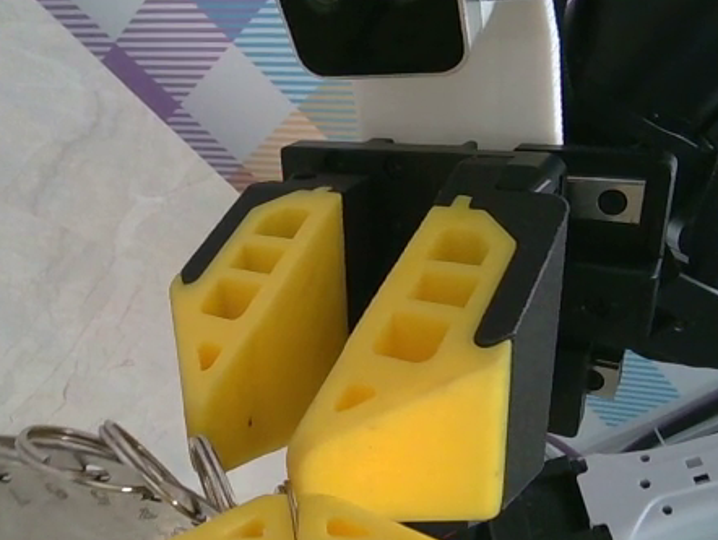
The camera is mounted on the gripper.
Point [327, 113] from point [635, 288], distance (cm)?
52.9 centimeters.
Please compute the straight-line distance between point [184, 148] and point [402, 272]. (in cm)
51.1 centimeters.
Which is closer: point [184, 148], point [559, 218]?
Point [559, 218].
